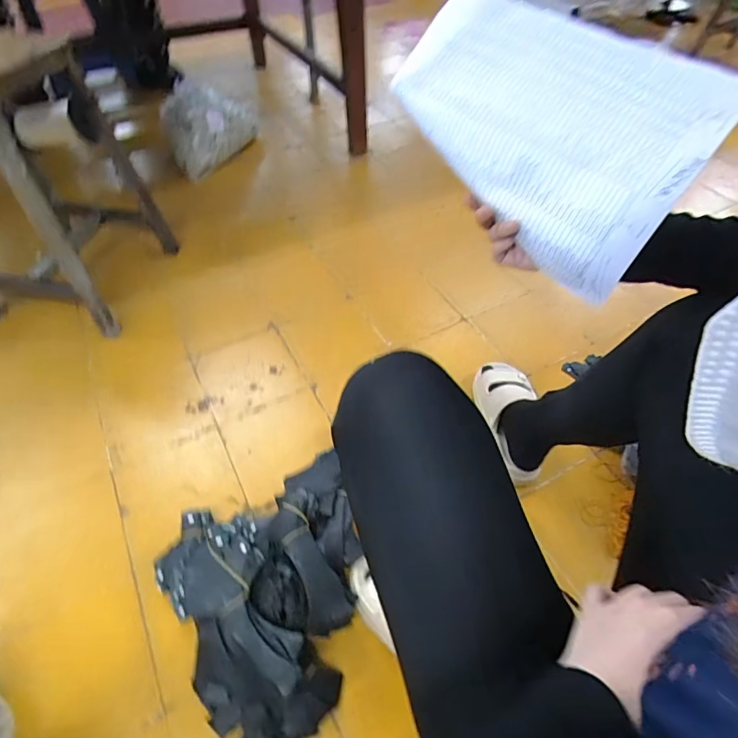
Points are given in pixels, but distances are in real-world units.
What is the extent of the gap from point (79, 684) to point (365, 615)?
401 mm

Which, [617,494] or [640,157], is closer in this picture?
[640,157]

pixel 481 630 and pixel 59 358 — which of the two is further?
pixel 59 358

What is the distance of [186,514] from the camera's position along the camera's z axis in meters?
0.751

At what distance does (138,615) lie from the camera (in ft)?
2.284

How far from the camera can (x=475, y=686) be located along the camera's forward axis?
37.0 cm

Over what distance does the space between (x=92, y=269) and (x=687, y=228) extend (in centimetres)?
126.8

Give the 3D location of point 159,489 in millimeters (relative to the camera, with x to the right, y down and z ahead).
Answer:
(-370, 212, 815)

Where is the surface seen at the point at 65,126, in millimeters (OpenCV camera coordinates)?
(-639, -510, 957)

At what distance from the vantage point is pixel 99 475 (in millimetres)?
829

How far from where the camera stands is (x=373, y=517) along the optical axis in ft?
1.444

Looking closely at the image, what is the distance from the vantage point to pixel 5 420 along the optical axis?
850 mm

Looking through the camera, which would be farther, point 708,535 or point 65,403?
point 65,403

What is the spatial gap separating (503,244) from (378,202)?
107.4 centimetres

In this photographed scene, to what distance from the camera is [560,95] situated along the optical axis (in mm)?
401

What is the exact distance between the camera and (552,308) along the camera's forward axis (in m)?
1.040

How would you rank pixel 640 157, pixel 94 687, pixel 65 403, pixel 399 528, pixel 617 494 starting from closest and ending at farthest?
pixel 640 157, pixel 399 528, pixel 94 687, pixel 617 494, pixel 65 403

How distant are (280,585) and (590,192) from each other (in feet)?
1.969

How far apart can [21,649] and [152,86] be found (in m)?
2.132

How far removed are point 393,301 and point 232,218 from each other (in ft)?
2.134

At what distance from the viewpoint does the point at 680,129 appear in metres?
0.360

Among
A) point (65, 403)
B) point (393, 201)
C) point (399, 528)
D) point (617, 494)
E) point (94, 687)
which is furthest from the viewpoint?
point (393, 201)

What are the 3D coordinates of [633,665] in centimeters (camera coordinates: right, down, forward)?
(17.6, 19.8, 31.6)
